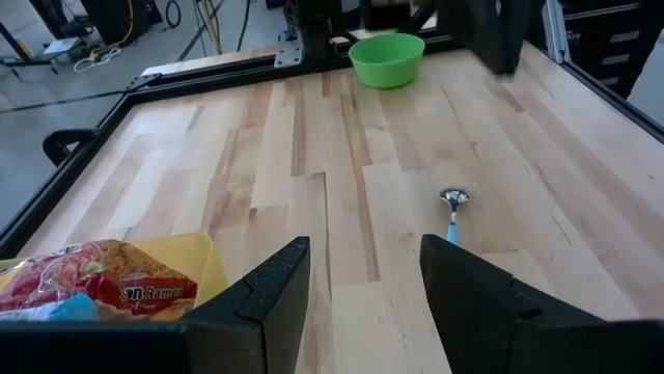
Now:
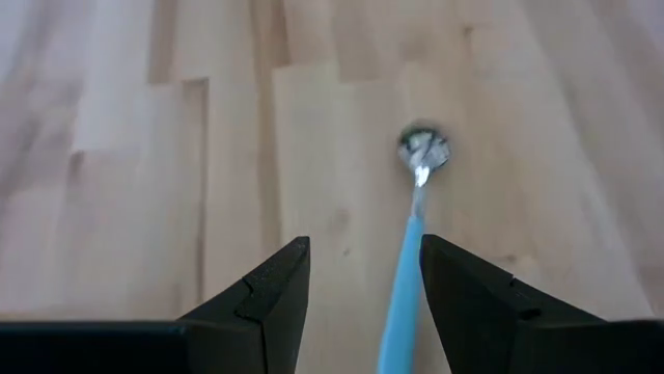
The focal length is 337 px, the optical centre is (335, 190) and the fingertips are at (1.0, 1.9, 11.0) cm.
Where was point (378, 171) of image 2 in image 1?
[428, 211]
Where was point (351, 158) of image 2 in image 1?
[412, 206]
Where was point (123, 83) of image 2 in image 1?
[278, 176]
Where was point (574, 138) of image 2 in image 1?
[546, 192]
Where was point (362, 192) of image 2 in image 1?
[420, 221]
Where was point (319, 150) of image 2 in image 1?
[392, 203]
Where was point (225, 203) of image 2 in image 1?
[340, 231]
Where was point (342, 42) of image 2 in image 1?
[401, 152]
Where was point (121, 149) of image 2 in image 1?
[278, 206]
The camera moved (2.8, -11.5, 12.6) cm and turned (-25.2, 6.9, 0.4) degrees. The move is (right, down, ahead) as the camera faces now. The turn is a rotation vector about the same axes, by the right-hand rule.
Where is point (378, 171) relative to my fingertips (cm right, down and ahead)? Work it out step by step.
Match in image 1: (428, 211)
Lens distortion: small
Corrected for the turn = (428, 211) rotated by (25.2, -6.9, -0.4) degrees = (390, 57)
Disparity in y = 57 - 171 = -114 px
Pixels from centre = 57 - 190 = -133 px
Depth = (focal length · move down - pixels from centre · move ahead) / disparity = (337 · (-11.5) - (-133) · 12.6) / (-114) = (-3875.5 - (-1675.8)) / (-114) = -2199.7 / (-114) = 19.3 cm
Right of the camera = (x - centre x) · depth / focal length = (378 - 335) · 19.3 / 337 = 2.5 cm
Down from the camera = (y - centre y) · depth / focal length = (171 - 190) · 19.3 / 337 = -1.1 cm
From the fingertips = (right, down, depth) - fingertips = (2.5, -1.1, 19.3) - (1.0, 1.9, 11.0) = (1.5, -3.0, 8.3) cm
Would the fingertips close on that exact spot? no
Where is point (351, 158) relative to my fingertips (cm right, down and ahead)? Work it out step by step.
Match in image 1: (412, 206)
Lens distortion: small
Corrected for the turn = (412, 206) rotated by (25.2, -6.9, -0.4) degrees = (374, 51)
Disparity in y = 51 - 158 = -107 px
Pixels from centre = 51 - 190 = -139 px
Depth = (focal length · move down - pixels from centre · move ahead) / disparity = (337 · (-11.5) - (-139) · 12.6) / (-107) = (-3875.5 - (-1751.4)) / (-107) = -2124.1 / (-107) = 19.9 cm
Right of the camera = (x - centre x) · depth / focal length = (351 - 335) · 19.9 / 337 = 0.9 cm
Down from the camera = (y - centre y) · depth / focal length = (158 - 190) · 19.9 / 337 = -1.9 cm
From the fingertips = (right, down, depth) - fingertips = (0.9, -1.9, 19.9) - (1.0, 1.9, 11.0) = (-0.1, -3.8, 8.9) cm
Would the fingertips close on that exact spot? no
